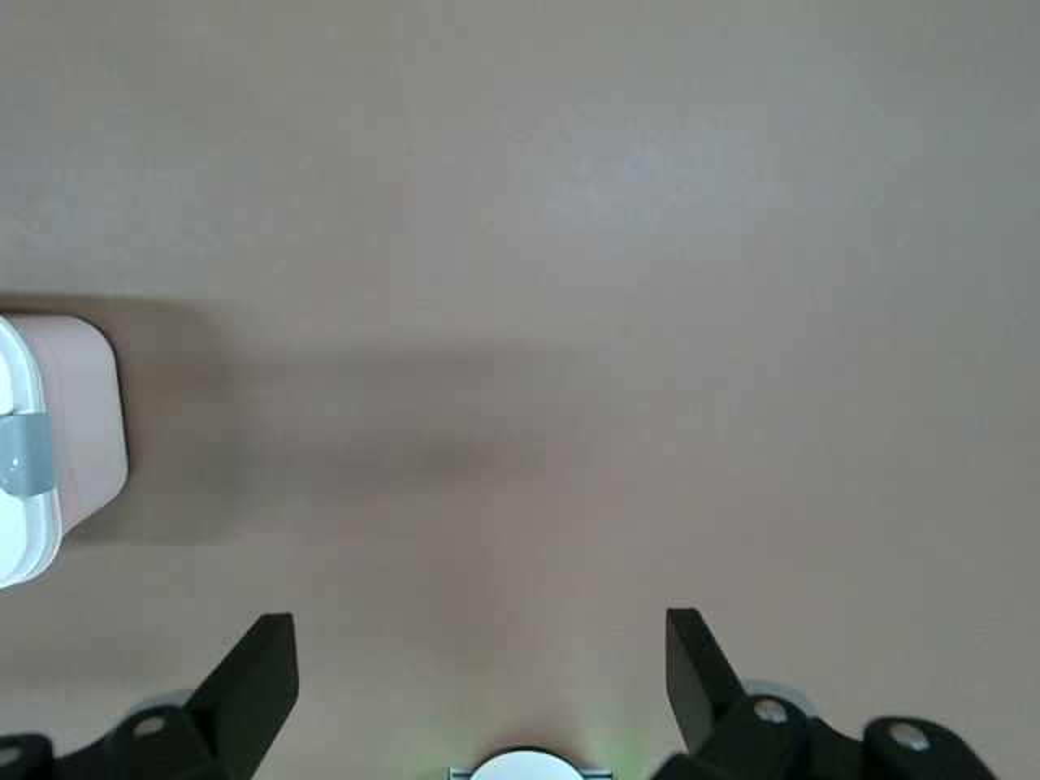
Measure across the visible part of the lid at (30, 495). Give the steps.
Actual size ≈ 18.7 cm
Opposite edges: (30, 353), (30, 577)
Apparent size = 577 - 353 = 224 px
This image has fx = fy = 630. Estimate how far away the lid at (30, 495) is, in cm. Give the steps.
Distance from the camera = focal length · actual size / apparent size = 630 · 18.7 / 224 = 52.6 cm
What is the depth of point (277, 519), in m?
0.661
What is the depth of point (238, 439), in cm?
64.4
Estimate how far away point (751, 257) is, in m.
0.586
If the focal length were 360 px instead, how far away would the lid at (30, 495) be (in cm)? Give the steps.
Distance from the camera = focal length · actual size / apparent size = 360 · 18.7 / 224 = 30.1 cm
